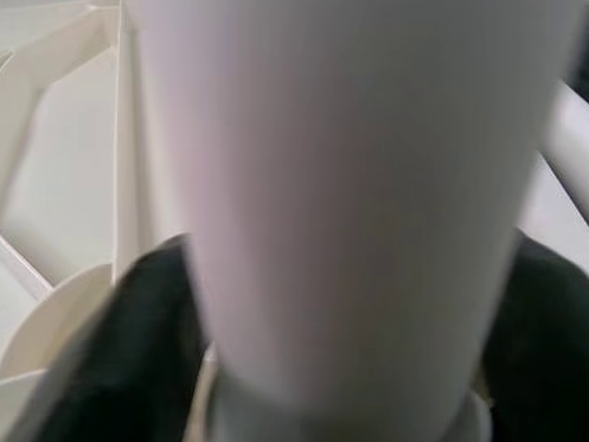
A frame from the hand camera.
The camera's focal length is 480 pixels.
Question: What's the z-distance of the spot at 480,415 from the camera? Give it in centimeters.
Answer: About 7.3 centimeters

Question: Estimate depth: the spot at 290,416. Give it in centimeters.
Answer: About 6.3 centimeters

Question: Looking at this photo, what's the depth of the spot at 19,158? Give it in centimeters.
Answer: About 23.0 centimeters

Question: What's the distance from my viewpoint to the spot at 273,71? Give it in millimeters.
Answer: About 53 millimeters

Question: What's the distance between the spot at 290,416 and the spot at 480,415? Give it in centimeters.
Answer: About 3.1 centimeters

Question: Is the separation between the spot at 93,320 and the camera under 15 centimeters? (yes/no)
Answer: Yes

